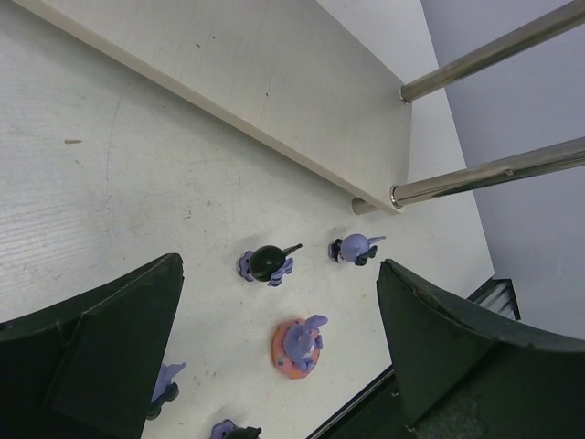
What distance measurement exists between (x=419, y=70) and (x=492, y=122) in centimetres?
20.4

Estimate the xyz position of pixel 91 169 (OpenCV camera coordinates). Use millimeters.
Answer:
(-165, -45, 295)

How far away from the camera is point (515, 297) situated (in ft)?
2.569

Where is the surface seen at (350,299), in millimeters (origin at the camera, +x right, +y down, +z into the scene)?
(78, 98, 466)

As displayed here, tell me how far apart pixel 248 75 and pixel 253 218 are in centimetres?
14.4

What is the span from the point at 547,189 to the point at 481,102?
0.729ft

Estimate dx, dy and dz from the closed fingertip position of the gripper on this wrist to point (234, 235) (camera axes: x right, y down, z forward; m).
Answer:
(-0.053, -0.005, 0.222)

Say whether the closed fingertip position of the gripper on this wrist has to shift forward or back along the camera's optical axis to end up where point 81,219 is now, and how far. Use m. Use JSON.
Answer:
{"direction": "forward", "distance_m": 0.135}

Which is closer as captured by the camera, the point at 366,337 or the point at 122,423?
the point at 122,423

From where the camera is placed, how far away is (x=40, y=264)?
26.3cm

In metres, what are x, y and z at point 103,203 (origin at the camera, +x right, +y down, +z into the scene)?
(-0.155, -0.017, 0.297)

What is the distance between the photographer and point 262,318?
377 mm

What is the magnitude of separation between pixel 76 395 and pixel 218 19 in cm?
32.9

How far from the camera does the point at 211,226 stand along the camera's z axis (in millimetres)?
356

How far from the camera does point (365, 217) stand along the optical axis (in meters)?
0.512

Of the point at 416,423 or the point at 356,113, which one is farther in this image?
the point at 356,113

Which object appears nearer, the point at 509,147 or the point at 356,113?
the point at 356,113

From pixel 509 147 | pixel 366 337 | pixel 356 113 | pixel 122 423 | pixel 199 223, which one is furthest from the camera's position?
pixel 509 147

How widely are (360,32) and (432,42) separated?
319 millimetres

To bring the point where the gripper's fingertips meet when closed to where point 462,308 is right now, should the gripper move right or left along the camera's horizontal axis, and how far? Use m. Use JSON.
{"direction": "right", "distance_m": 0.049}

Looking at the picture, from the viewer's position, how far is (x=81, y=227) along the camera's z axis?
28.4cm

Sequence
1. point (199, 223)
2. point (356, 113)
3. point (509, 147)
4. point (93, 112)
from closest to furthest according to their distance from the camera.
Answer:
point (93, 112) < point (199, 223) < point (356, 113) < point (509, 147)

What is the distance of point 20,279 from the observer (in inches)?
9.99

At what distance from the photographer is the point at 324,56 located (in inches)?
16.02

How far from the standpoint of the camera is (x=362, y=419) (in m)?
0.448

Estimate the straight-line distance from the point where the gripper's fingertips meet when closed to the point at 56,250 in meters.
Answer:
0.211

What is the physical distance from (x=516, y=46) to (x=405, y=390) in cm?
43.1
